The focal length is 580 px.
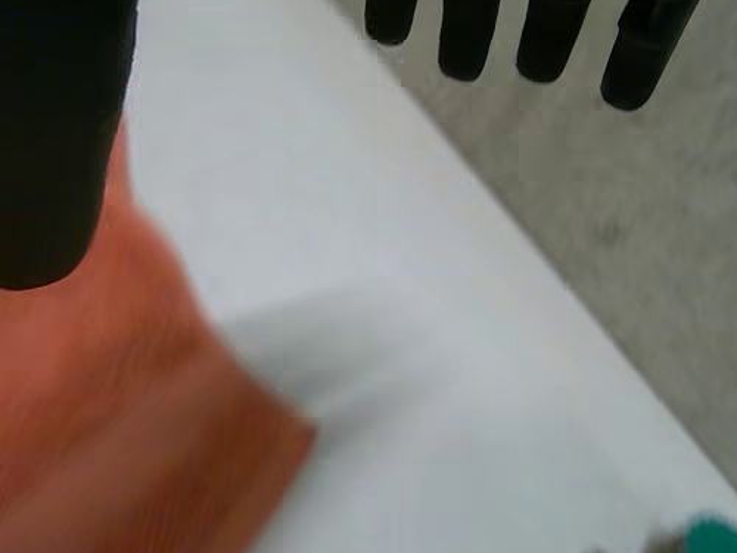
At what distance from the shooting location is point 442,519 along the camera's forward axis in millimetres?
314

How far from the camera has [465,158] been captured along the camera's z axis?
680mm

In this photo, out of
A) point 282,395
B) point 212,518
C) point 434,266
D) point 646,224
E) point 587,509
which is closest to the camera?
point 212,518

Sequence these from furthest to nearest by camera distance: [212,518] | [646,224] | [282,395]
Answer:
1. [646,224]
2. [282,395]
3. [212,518]

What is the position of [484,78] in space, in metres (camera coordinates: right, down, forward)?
(0.132, -0.226, 0.653)

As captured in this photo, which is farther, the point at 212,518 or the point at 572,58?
the point at 572,58

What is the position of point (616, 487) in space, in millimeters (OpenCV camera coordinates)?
(183, 155, 433)

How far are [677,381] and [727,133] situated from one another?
0.809 feet

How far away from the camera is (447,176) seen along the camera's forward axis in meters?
0.618

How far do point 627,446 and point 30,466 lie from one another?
1.433ft

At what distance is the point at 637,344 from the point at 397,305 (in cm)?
32.6

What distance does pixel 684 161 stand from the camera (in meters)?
0.549

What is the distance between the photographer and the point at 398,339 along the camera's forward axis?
389 millimetres

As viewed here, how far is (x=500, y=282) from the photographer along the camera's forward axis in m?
0.533

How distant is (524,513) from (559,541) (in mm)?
29

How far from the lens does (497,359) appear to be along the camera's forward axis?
444 mm

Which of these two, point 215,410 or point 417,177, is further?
point 417,177

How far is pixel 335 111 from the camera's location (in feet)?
1.812

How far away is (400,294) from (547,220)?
287mm

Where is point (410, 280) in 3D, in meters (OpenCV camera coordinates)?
(0.032, 0.003, 0.442)

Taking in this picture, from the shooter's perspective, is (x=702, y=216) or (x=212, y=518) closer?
(x=212, y=518)

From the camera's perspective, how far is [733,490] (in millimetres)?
573

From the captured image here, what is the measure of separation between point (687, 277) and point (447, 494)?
379 mm
